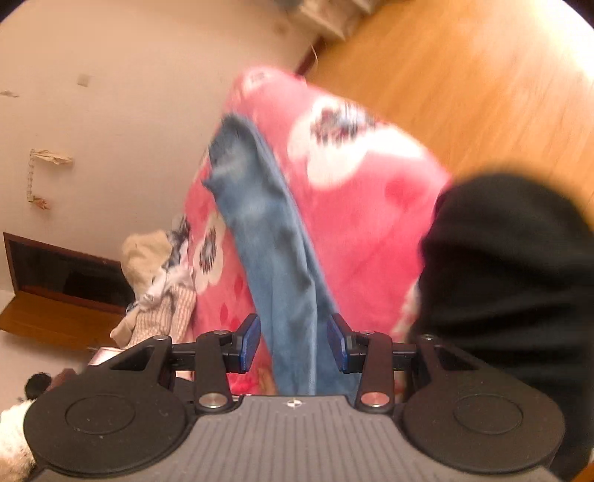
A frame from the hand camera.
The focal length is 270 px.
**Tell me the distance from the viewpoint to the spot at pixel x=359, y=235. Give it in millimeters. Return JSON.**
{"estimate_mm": 298}

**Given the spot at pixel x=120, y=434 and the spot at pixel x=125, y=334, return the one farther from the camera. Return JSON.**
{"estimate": "spot at pixel x=125, y=334"}

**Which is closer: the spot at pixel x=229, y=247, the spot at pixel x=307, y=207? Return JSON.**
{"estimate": "spot at pixel x=307, y=207"}

